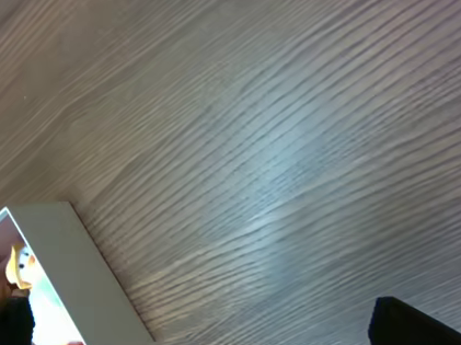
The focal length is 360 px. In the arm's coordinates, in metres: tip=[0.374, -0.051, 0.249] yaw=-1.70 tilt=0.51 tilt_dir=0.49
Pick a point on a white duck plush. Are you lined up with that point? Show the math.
White duck plush: at (57, 340)
Where the gripper would land: (281, 219)
Error right in the picture ~ -0.209 m
Error up in the picture ~ -0.122 m
Picture right, in the arm's axes = (cos(yaw), sin(yaw)) = (cos(-1.70), sin(-1.70)) = (-0.129, -0.992)
Picture up, in the arm's axes = (-sin(yaw), cos(yaw)) = (0.992, -0.129)
Move = error right * picture right + error up * picture up = -0.209 * (-0.129, -0.992) + (-0.122) * (0.992, -0.129) = (-0.094, 0.223) m
Target = tip + move = (0.374, -0.051) + (-0.094, 0.223) = (0.280, 0.172) m
Distance to move = sqrt((-0.094)**2 + 0.223**2) = 0.242 m
Lined up (within 0.02 m)? 0.242 >= 0.02, so no
